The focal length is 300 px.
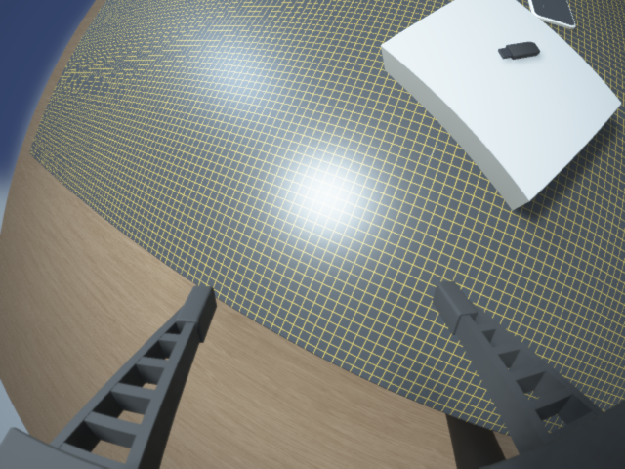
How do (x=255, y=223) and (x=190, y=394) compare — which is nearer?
(x=255, y=223)

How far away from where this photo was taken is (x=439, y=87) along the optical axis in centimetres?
26.1

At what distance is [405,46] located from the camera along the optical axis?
0.275 meters

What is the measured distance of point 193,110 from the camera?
0.415 m

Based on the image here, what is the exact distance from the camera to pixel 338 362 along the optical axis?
1.043ft

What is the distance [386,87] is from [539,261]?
26.7 cm

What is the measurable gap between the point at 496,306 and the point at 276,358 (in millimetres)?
1113

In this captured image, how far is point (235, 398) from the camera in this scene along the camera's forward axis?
4.165 feet

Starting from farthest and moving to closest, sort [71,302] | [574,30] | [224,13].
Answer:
1. [71,302]
2. [224,13]
3. [574,30]

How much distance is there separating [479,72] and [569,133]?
11.4 cm

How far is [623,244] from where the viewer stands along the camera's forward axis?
22.6cm

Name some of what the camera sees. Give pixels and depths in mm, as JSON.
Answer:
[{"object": "box", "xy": [500, 95], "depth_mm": 242}, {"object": "plug", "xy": [520, 50], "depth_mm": 229}]

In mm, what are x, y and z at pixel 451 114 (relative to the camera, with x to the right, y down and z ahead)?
(139, -119, 266)

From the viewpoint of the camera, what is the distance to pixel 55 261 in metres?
1.864

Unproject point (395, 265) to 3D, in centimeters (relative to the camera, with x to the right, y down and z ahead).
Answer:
(8.7, 3.2, 31.1)

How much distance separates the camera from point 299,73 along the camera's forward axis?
0.367m

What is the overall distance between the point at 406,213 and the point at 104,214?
501 mm

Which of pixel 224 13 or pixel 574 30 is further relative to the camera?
pixel 224 13
